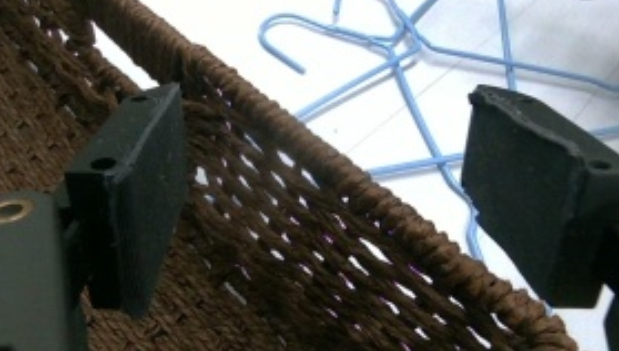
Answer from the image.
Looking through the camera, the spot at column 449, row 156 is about 307 millimetres away.
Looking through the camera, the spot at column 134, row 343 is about 208 millimetres away.
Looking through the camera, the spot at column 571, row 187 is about 80 millimetres away.
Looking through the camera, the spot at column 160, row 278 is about 228 millimetres away.
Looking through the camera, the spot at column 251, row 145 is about 171 millimetres away.
